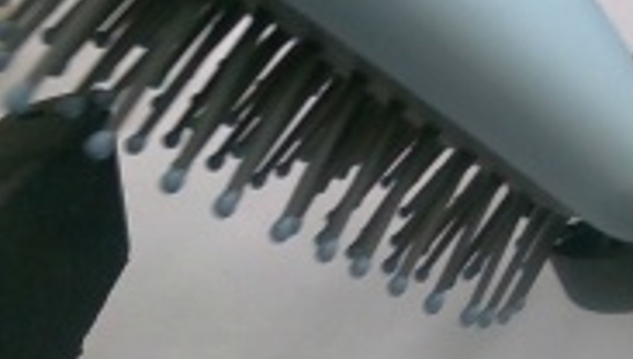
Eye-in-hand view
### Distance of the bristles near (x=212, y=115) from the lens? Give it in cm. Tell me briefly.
Depth: 7.9 cm.

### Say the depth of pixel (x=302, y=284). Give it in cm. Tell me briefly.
Depth: 21.5 cm.

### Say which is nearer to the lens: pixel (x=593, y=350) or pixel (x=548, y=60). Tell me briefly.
Pixel (x=548, y=60) is closer to the camera.

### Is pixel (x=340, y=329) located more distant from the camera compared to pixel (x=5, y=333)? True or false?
True

